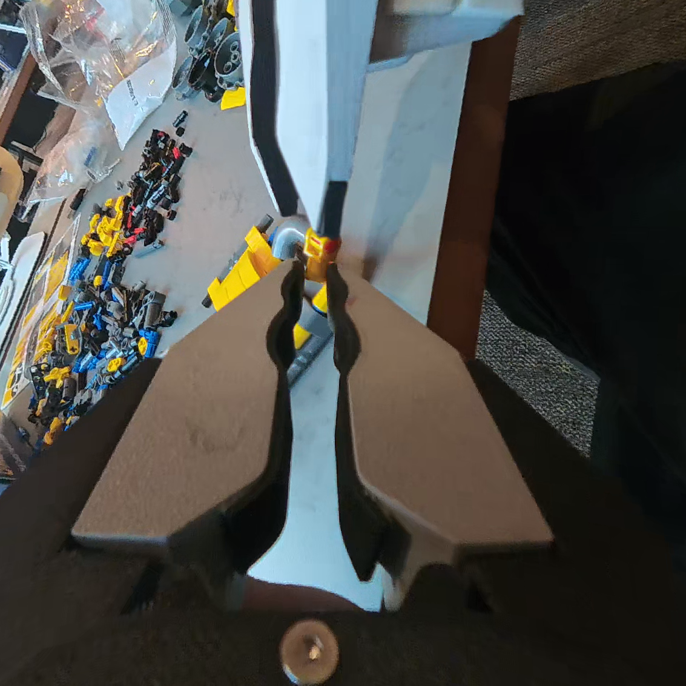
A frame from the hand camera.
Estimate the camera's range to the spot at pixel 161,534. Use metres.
Its depth is about 0.065m.

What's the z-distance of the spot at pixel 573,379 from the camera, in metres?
About 0.801m.

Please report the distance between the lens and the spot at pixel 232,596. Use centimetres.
11.6cm, roughly.

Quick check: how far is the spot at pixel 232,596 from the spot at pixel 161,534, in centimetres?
It comes to 6.0cm.

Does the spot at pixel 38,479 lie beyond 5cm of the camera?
Yes.

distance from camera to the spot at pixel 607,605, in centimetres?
6.2cm from the camera.

